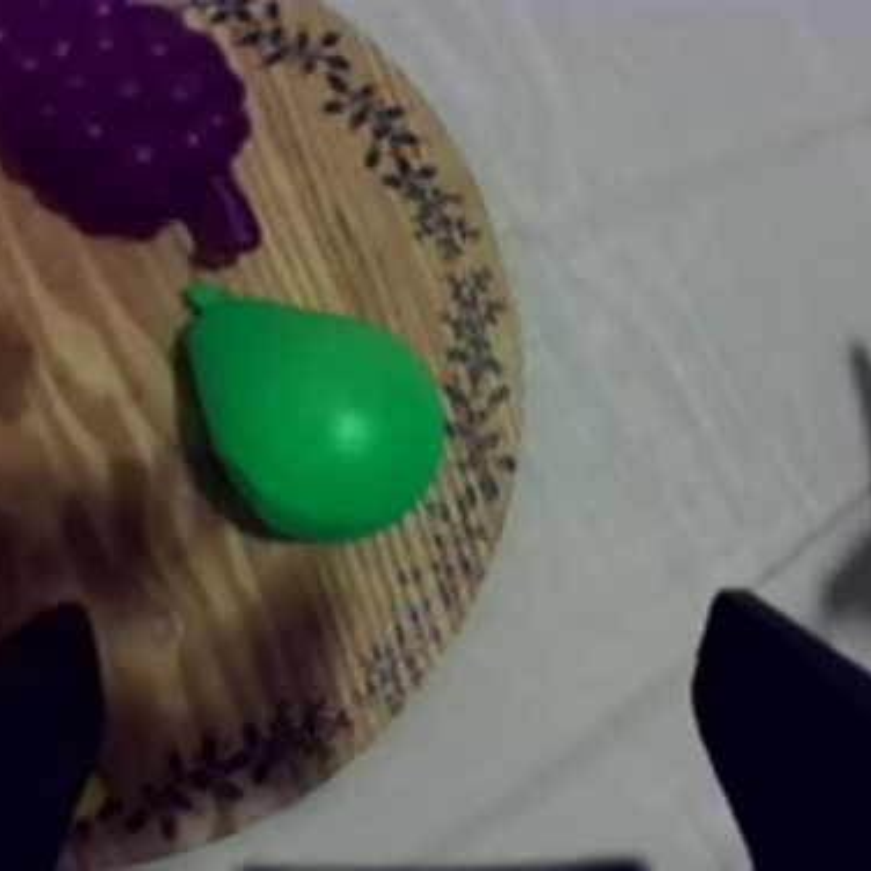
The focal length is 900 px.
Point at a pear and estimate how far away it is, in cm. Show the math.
Position in the image: (318, 394)
Endpoints: (198, 399), (440, 454)
Size in pixels = sqrt((440 - 198)^2 + (454 - 399)^2) = 248 px
Physical size ≈ 7.2 cm
Distance = focal length * physical size / size in pixels = 900 * 7.2 / 248 = 26.1 cm
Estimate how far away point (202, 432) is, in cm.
29.0
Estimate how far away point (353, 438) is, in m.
0.244
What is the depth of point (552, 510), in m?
0.333
